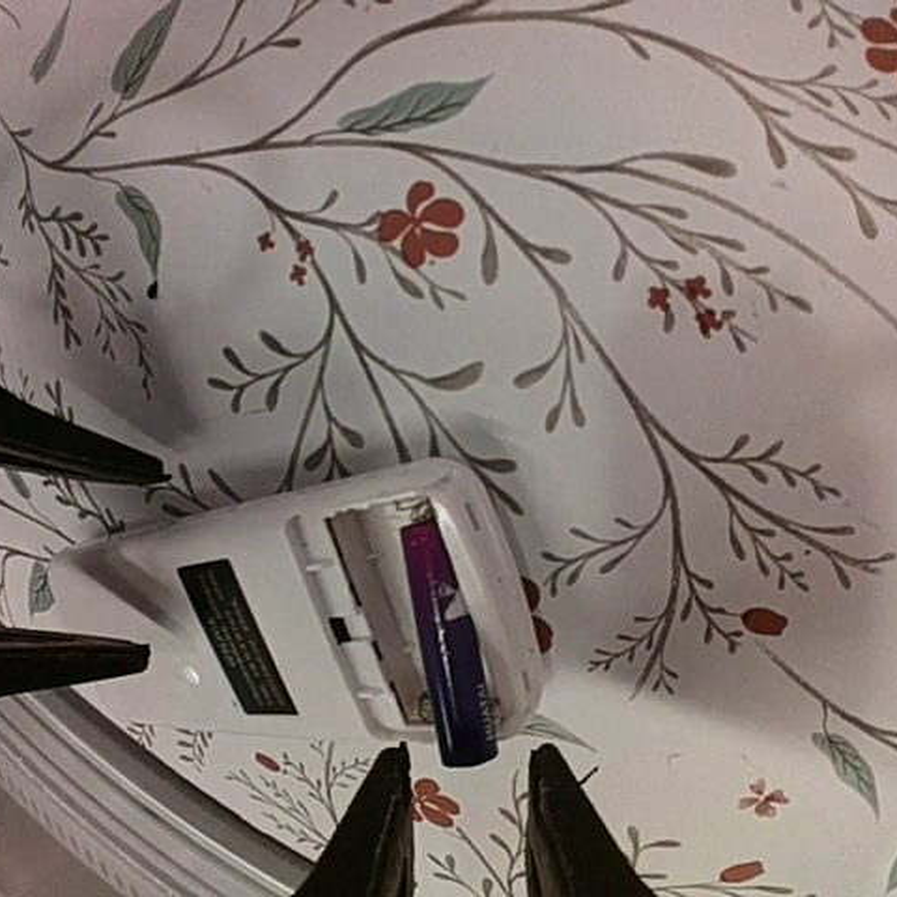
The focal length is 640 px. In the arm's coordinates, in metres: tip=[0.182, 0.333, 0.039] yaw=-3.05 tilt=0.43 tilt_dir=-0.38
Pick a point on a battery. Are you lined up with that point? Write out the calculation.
Battery: at (453, 645)
Where the gripper would land: (497, 720)
Error right in the image ≈ -0.008 m
Error up in the image ≈ 0.016 m
Image right, in the arm's axes = (cos(yaw), sin(yaw)) = (cos(-3.05), sin(-3.05)) = (-0.996, -0.091)
Image up, in the arm's axes = (-sin(yaw), cos(yaw)) = (0.091, -0.996)
Move = error right × image right + error up × image up = -0.008 × (-0.996, -0.091) + 0.016 × (0.091, -0.996) = (0.009, -0.015) m
New position = tip + move = (0.182, 0.333) + (0.009, -0.015) = (0.191, 0.318) m
Distance to move = √(0.009² + (-0.015)²) = 0.017 m
Lined up (within 0.02 m)? 0.017 < 0.02, so yes
